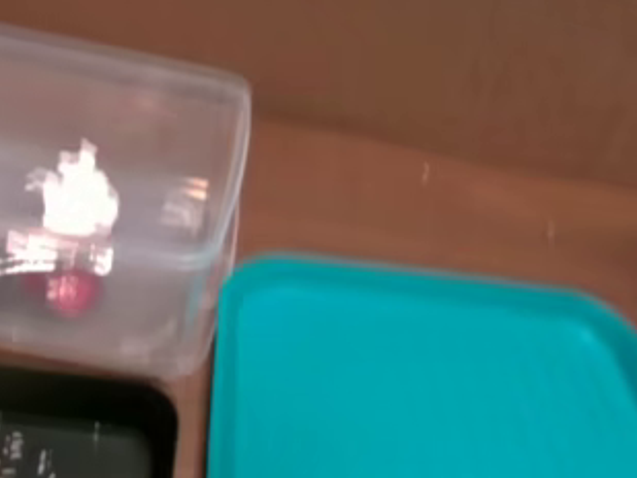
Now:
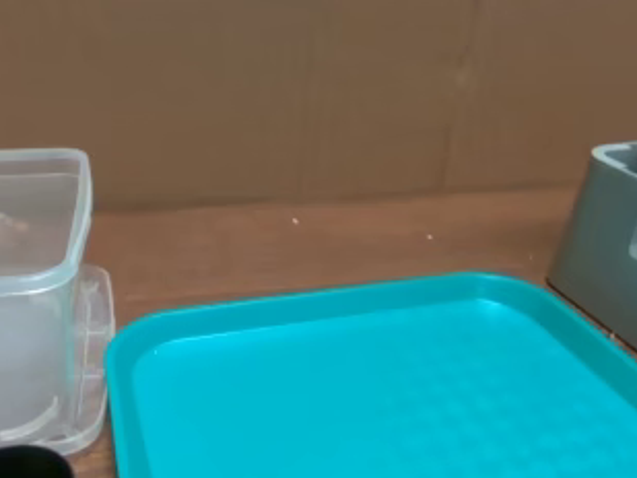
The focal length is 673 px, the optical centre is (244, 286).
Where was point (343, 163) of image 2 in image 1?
[493, 126]
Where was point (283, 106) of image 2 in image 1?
[453, 57]
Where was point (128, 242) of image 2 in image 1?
[264, 156]
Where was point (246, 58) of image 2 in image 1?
[432, 2]
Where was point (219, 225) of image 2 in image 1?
[352, 159]
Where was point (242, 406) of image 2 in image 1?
[324, 370]
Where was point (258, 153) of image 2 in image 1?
[412, 96]
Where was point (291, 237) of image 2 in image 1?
[416, 194]
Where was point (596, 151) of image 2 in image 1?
out of view
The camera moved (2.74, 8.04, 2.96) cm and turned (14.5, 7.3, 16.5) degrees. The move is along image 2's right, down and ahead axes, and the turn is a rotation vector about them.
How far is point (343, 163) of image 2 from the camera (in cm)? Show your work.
In image 1: (493, 126)
Lens distortion: small
With the camera's turn undone = (493, 126) rotated by (-14.5, -7.3, -16.5) degrees = (365, 252)
Shift in y = 252 - 163 = 89 px
Pixels from centre = 252 - 286 = -34 px
Depth = (focal length × move down - pixels from centre × move ahead) / shift = (673 × 8.04 - (-34) × 2.96) / 89 = (5410.92 - (-100.64)) / 89 = 5511.56 / 89 = 61.9 cm
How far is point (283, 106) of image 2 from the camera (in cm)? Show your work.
In image 1: (453, 57)
Lens distortion: small
With the camera's turn undone = (453, 57) rotated by (-14.5, -7.3, -16.5) degrees = (310, 203)
Shift in y = 203 - 106 = 97 px
Pixels from centre = 203 - 286 = -83 px
Depth = (focal length × move down - pixels from centre × move ahead) / shift = (673 × 8.04 - (-83) × 2.96) / 97 = (5410.92 - (-245.68)) / 97 = 5656.6 / 97 = 58.3 cm
